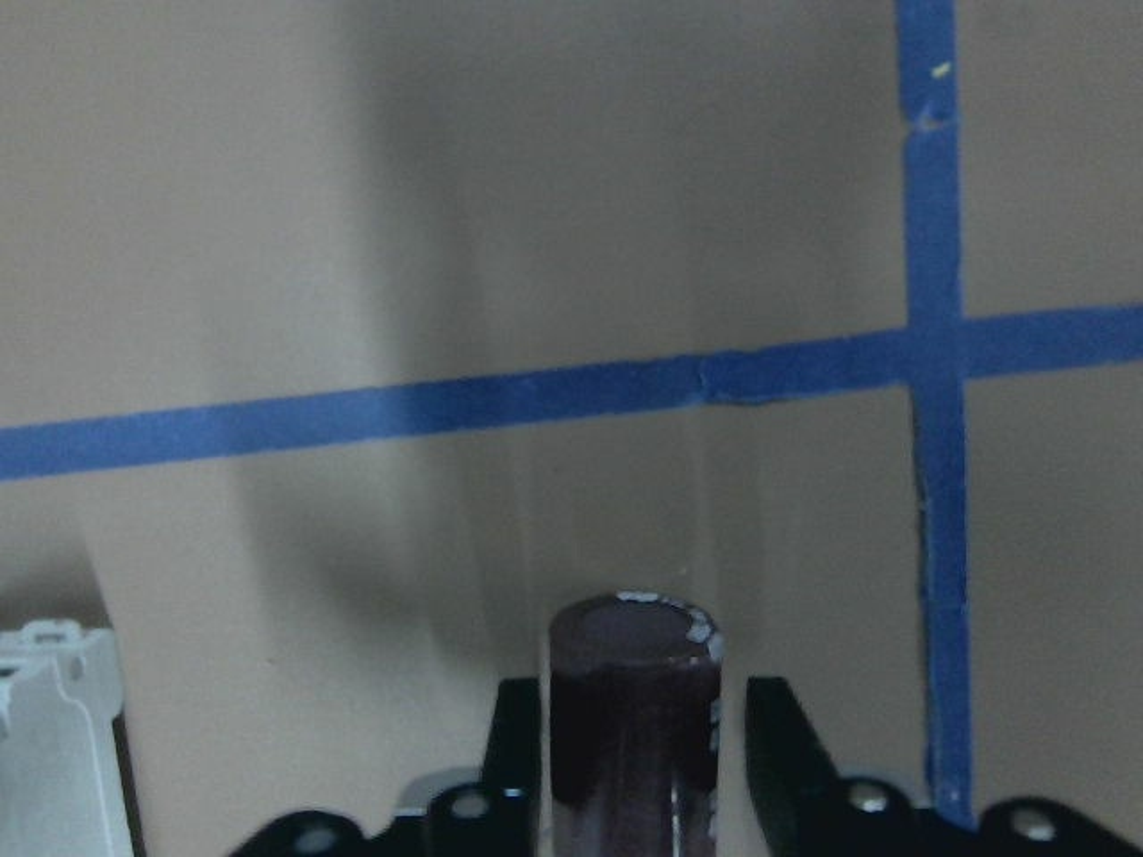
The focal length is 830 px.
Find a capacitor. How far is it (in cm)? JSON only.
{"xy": [636, 656], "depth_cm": 13.8}
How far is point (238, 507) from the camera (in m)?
0.158
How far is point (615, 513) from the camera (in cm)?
15.8
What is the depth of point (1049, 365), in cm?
15.2
